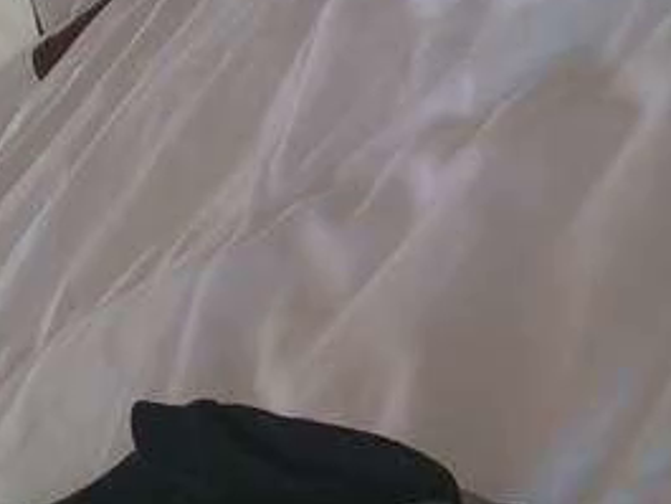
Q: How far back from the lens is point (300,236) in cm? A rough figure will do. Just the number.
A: 39
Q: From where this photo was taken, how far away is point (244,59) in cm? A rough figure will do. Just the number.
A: 63
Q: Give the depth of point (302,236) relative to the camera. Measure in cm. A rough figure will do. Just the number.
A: 39
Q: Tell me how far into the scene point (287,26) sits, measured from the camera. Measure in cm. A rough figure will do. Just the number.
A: 63
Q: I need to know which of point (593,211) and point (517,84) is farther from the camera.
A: point (517,84)
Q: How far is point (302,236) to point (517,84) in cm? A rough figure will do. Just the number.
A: 10
